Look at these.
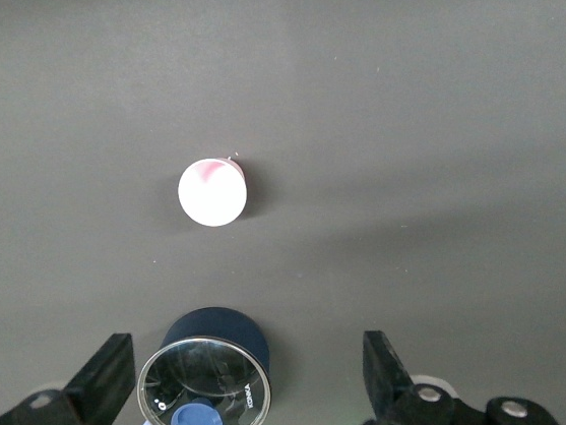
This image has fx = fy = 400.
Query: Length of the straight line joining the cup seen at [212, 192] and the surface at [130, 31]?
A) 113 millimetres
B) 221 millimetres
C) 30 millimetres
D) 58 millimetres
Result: B)
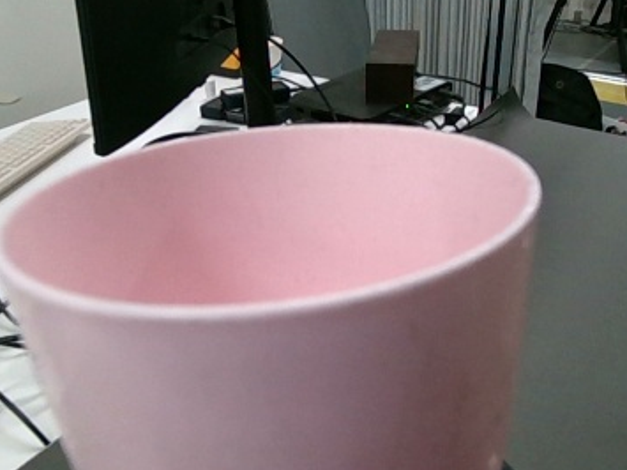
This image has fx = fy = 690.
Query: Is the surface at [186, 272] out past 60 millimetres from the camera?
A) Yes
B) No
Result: A)
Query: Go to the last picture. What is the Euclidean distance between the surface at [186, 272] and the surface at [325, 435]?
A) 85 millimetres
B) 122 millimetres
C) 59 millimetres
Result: C)
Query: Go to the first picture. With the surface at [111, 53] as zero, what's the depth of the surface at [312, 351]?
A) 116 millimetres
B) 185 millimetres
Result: A)
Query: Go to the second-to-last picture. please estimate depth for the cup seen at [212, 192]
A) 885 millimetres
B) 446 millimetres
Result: B)
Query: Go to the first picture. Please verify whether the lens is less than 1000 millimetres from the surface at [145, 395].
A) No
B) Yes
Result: B)
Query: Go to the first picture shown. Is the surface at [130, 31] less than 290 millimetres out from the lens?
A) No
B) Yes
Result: A)
